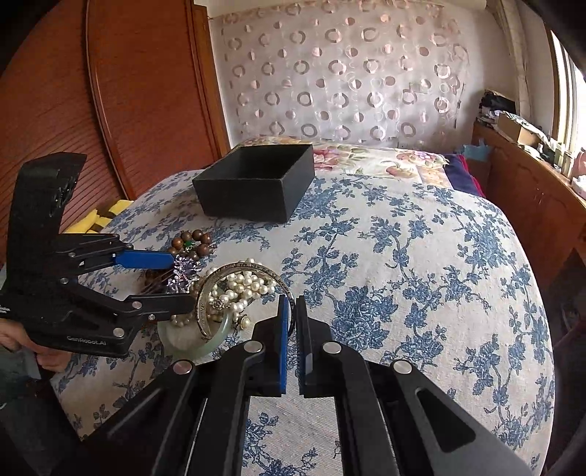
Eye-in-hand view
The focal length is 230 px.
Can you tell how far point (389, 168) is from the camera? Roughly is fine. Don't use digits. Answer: one thousand eighteen millimetres
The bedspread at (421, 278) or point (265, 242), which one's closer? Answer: the bedspread at (421, 278)
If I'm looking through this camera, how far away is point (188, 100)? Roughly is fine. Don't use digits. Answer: one thousand nine millimetres
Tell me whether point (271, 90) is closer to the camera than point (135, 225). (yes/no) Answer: no
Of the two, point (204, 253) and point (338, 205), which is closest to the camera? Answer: point (204, 253)
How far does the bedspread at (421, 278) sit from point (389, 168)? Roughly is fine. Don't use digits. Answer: one thousand fourteen millimetres
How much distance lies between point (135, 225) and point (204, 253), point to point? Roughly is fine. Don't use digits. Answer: two hundred two millimetres
